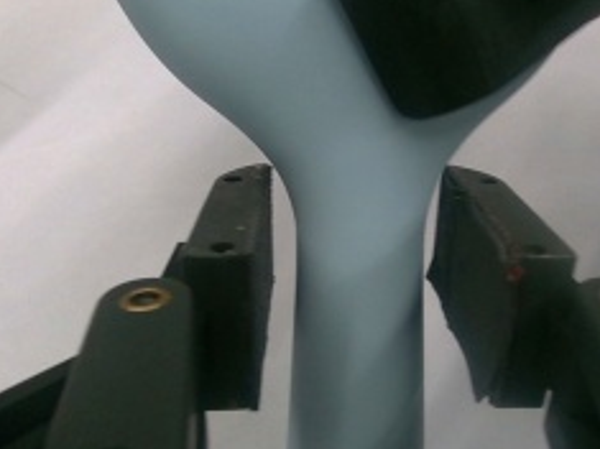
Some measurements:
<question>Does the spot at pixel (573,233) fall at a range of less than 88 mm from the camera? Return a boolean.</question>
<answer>False</answer>
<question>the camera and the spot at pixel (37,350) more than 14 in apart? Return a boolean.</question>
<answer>False</answer>
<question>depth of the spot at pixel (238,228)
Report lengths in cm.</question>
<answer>9.1 cm</answer>
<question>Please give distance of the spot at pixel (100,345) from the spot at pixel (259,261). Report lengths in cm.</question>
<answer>3.0 cm</answer>
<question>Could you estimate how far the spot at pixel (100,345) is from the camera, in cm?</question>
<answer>6.8 cm</answer>
